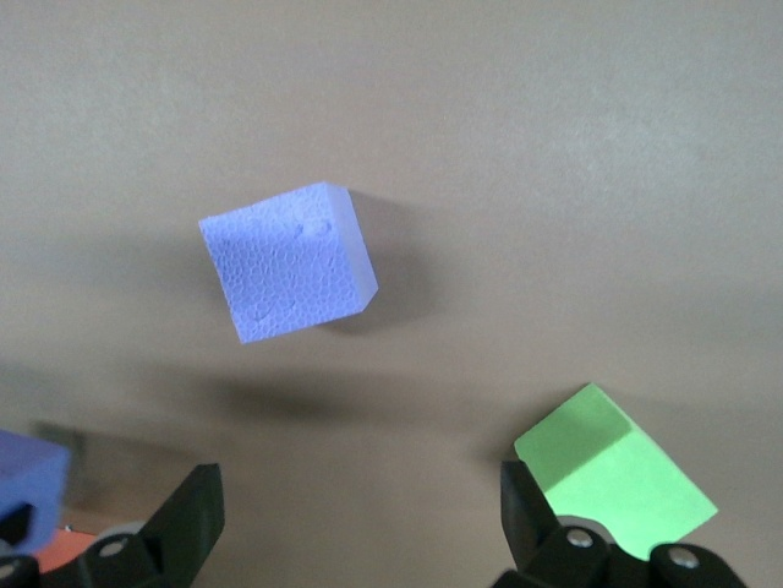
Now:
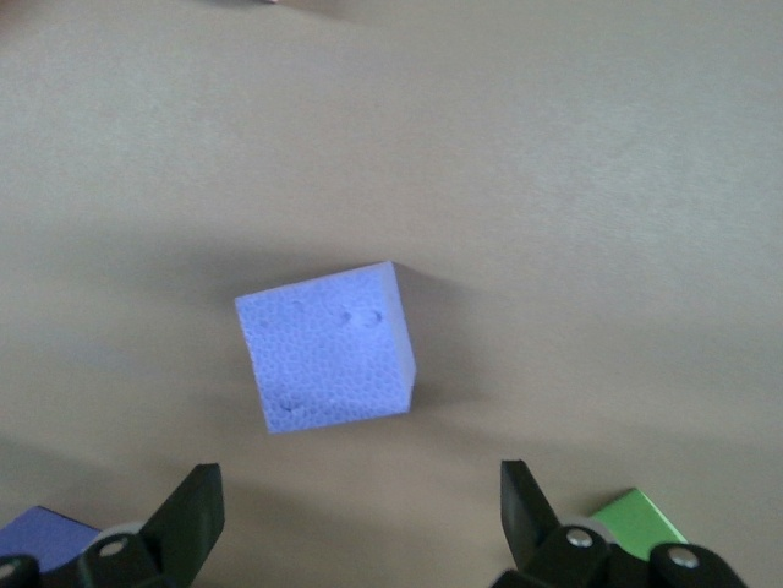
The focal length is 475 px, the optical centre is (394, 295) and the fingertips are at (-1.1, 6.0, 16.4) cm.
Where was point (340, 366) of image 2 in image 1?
[299, 274]
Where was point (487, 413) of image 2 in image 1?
[446, 323]
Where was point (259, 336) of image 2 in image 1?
[224, 253]
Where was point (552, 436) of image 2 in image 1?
[509, 340]
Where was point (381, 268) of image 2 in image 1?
[329, 183]
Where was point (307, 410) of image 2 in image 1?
[273, 319]
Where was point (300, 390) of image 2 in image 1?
[265, 300]
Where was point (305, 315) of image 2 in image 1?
[262, 230]
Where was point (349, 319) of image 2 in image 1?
[302, 230]
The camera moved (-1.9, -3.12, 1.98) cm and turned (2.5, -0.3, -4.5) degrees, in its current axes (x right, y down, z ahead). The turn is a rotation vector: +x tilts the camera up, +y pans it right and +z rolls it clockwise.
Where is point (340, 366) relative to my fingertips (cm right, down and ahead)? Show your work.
In image 1: (299, 274)
Lens distortion: small
With the camera's turn undone = (299, 274) rotated by (-2.5, 0.3, 4.5) degrees = (303, 287)
Shift in y = 287 - 366 = -79 px
Pixels from centre = 287 - 295 = -8 px
Depth = (focal length · move down - pixels from centre · move ahead) / shift = (475 · (-3.12) - (-8) · 1.98) / (-79) = (-1482 - (-15.84)) / (-79) = -1466.16 / (-79) = 18.6 cm
Right of the camera = (x - centre x) · depth / focal length = (340 - 394) · 18.6 / 475 = -2.1 cm
Down from the camera = (y - centre y) · depth / focal length = (366 - 295) · 18.6 / 475 = 2.8 cm
From the fingertips = (right, down, depth) - fingertips = (-2.1, 2.8, 18.6) - (-1.1, 6.0, 16.4) = (-1.0, -3.2, 2.2) cm
Between the fingers? no
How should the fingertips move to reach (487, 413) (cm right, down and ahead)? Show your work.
In image 1: (446, 323)
Lens distortion: small
With the camera's turn undone = (446, 323) rotated by (-2.5, 0.3, 4.5) degrees = (446, 348)
Shift in y = 348 - 413 = -65 px
Pixels from centre = 348 - 295 = 53 px
Depth = (focal length · move down - pixels from centre · move ahead) / shift = (475 · (-3.12) - 53 · 1.98) / (-65) = (-1482 - 104.94) / (-65) = -1586.94 / (-65) = 24.4 cm
Right of the camera = (x - centre x) · depth / focal length = (487 - 394) · 24.4 / 475 = 4.8 cm
Down from the camera = (y - centre y) · depth / focal length = (413 - 295) · 24.4 / 475 = 6.1 cm
From the fingertips = (right, down, depth) - fingertips = (4.8, 6.1, 24.4) - (-1.1, 6.0, 16.4) = (5.9, 0.1, 8.0) cm
Between the fingers? no
